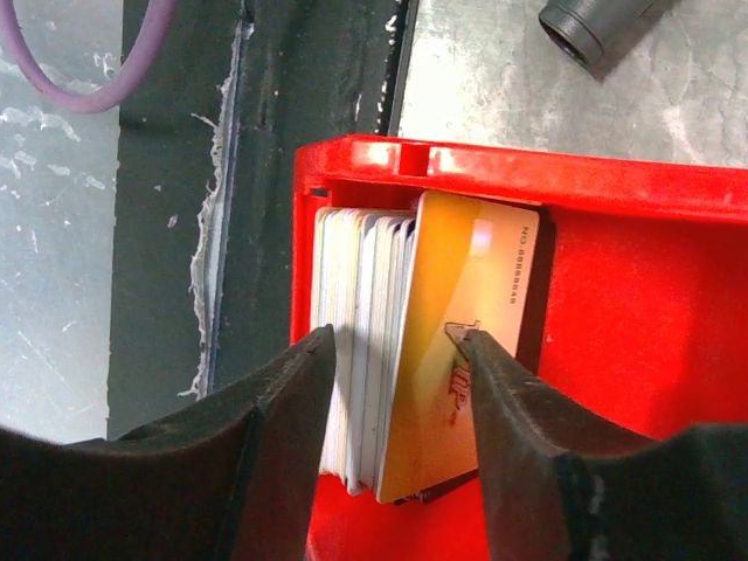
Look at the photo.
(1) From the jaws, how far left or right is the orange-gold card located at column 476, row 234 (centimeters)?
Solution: Approximately 2.1 centimeters to the right.
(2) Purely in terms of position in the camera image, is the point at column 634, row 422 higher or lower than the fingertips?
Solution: The point at column 634, row 422 is lower in the camera image.
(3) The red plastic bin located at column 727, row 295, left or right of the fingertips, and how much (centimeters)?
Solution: Maybe 10.6 centimeters to the right.
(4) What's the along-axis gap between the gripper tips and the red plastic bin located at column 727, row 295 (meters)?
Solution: Approx. 0.020 meters.
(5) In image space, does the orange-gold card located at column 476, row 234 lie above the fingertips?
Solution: Yes.
